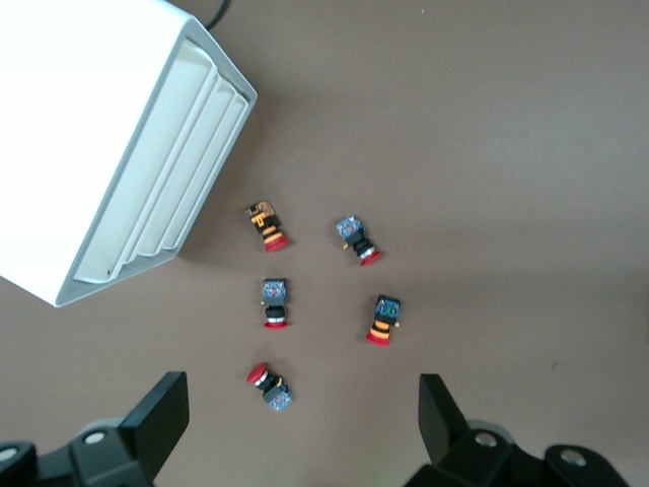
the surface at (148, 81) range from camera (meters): 0.315
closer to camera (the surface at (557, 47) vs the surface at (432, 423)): surface at (432, 423)
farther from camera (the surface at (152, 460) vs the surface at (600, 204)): surface at (600, 204)
